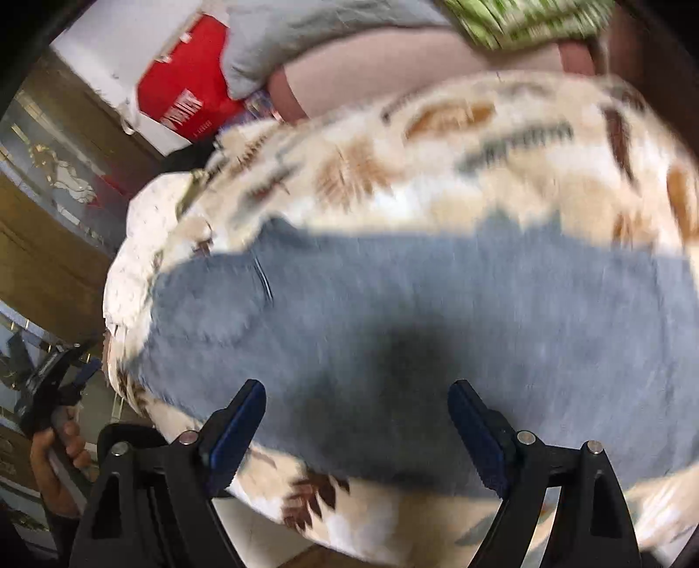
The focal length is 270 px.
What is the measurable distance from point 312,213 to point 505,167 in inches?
9.04

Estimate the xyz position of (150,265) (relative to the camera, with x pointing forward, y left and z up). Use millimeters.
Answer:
(480, 467, 94)

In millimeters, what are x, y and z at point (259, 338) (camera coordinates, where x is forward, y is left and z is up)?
(246, 91, -30)

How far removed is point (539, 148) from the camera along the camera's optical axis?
8.01 inches

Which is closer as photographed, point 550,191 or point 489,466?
point 489,466

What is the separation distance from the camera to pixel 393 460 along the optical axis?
0.495 ft

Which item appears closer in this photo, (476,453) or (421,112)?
(476,453)

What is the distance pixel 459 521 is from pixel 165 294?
418 mm

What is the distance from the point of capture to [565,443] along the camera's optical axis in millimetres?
108

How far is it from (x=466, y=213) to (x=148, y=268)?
62.8cm

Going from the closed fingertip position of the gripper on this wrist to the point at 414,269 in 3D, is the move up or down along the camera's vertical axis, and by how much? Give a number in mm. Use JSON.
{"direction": "up", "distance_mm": 67}

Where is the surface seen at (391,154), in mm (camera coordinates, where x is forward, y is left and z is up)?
(306, -49, 197)

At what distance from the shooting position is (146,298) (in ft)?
1.47

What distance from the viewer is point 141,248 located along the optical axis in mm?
499

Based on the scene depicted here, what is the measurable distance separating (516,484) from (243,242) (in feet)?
1.26

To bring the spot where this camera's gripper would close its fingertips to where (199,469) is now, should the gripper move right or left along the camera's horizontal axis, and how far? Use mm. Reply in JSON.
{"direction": "left", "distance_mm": 47}

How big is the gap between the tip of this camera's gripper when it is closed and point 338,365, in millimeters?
72

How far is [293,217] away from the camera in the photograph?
323 mm

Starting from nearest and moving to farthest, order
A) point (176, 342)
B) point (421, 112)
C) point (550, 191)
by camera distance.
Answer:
point (550, 191) < point (176, 342) < point (421, 112)

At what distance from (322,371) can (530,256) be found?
0.603ft

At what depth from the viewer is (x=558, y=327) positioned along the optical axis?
0.464 ft

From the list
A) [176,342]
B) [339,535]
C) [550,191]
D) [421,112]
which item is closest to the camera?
[339,535]

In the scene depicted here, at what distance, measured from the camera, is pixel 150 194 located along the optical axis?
21.84 inches

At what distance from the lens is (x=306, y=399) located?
0.20m

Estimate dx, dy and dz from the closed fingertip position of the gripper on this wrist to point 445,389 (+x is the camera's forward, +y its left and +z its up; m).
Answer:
(0.030, -0.057, -0.016)

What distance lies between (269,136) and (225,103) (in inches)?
7.79

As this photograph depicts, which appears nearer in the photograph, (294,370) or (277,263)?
(294,370)
